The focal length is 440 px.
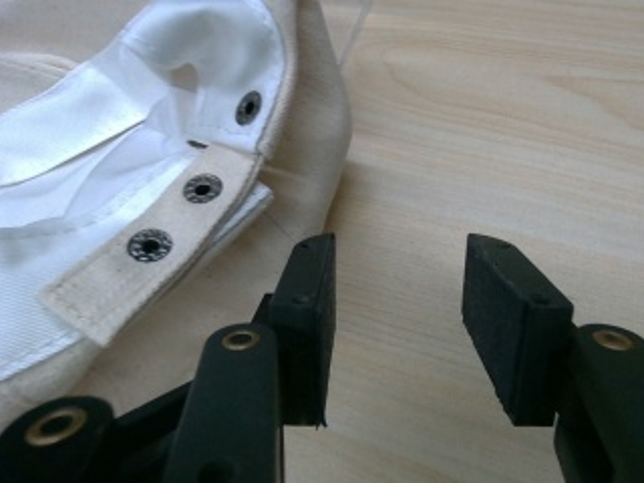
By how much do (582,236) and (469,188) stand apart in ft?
0.137

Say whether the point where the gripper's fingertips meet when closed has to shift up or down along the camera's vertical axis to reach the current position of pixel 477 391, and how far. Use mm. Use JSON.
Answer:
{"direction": "down", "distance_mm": 40}

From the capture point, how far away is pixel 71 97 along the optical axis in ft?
0.648

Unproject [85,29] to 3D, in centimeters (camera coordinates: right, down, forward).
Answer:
(-9.9, -8.9, 19.3)

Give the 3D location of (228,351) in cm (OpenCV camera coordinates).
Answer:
(-1.4, 1.7, 6.8)

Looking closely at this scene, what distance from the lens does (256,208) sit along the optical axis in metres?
0.113

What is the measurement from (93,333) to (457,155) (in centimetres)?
13.1

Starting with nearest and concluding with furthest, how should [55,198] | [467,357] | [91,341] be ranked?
[91,341] → [467,357] → [55,198]

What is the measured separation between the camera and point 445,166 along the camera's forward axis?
16.3 centimetres

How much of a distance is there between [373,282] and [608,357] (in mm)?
95

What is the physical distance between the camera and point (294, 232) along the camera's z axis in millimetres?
137

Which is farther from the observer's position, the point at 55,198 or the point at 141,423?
the point at 55,198

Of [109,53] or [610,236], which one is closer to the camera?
[610,236]

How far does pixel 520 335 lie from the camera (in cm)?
7.1

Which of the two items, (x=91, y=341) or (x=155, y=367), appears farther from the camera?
(x=155, y=367)

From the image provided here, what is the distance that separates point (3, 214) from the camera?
0.612 ft

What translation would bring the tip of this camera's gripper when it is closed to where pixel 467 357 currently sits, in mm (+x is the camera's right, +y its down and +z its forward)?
(27, 31, 25)

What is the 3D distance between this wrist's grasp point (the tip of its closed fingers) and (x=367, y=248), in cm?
4.8

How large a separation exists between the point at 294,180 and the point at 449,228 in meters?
0.058

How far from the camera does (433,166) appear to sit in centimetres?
16.4

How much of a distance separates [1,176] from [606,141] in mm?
250

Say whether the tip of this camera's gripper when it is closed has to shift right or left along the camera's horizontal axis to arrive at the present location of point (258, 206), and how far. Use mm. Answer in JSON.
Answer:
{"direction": "left", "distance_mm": 35}

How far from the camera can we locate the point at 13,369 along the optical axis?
9.9 cm

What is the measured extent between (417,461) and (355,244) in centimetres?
7.4

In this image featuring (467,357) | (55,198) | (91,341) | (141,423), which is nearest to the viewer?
(141,423)

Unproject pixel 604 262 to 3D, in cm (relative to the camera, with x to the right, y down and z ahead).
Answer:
(9.3, 0.7, 13.6)

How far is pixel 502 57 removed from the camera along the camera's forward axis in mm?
174
